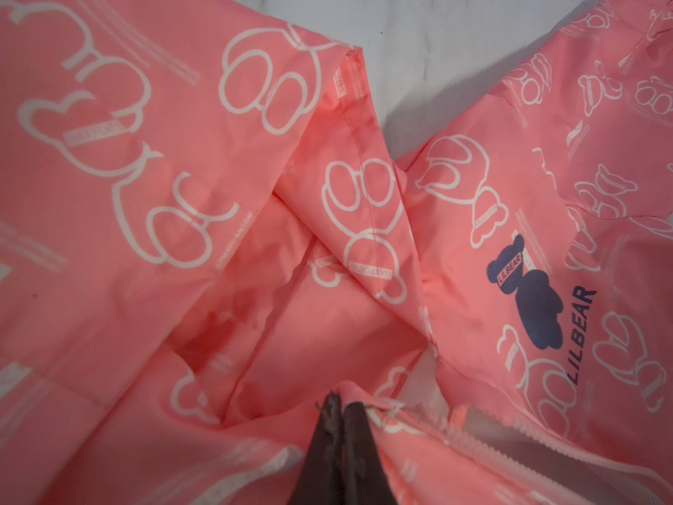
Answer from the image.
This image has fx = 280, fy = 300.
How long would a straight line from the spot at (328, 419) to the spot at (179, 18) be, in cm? 15.3 cm
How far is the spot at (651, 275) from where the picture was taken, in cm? 18.4 cm
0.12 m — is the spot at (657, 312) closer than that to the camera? no
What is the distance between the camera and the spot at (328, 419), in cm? 8.0 cm
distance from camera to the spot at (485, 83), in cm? 21.3 cm
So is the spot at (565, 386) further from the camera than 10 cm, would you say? yes
